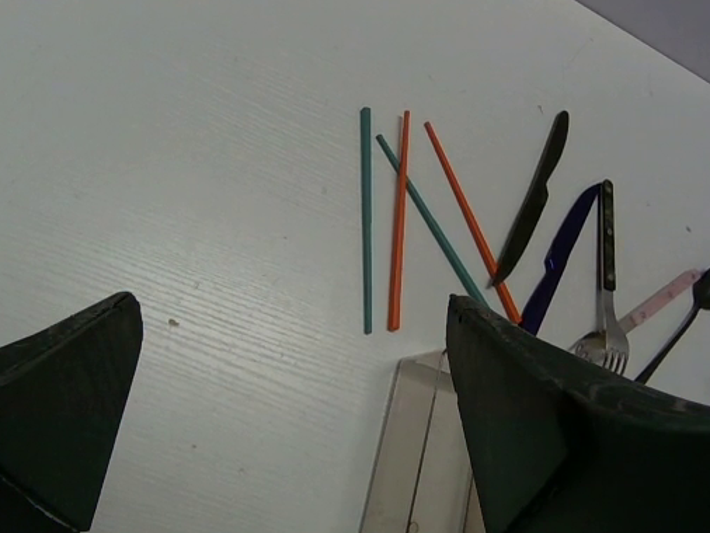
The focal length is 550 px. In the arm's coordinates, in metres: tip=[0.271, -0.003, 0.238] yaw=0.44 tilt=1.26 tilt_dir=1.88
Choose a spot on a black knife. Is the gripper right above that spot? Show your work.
Black knife: at (538, 194)
Spot straight below the gripper: (169, 386)
Offset right in the picture ≈ 0.310 m
Offset up in the picture ≈ 0.180 m
Picture right, in the arm's axes = (cos(yaw), sin(yaw)) = (cos(0.44), sin(0.44)) = (0.905, 0.426)
Picture up, in the arm's axes = (-sin(yaw), cos(yaw)) = (-0.426, 0.905)
Move = offset right · picture right + offset up · picture up = 0.310 · (0.905, 0.426) + 0.180 · (-0.426, 0.905) = (0.204, 0.295) m
Target = tip + move = (0.271, -0.003) + (0.204, 0.295) = (0.475, 0.292) m
Distance to move = √(0.204² + 0.295²) = 0.359 m
Lined up (within 0.02 m)? 0.359 ≥ 0.02, so no
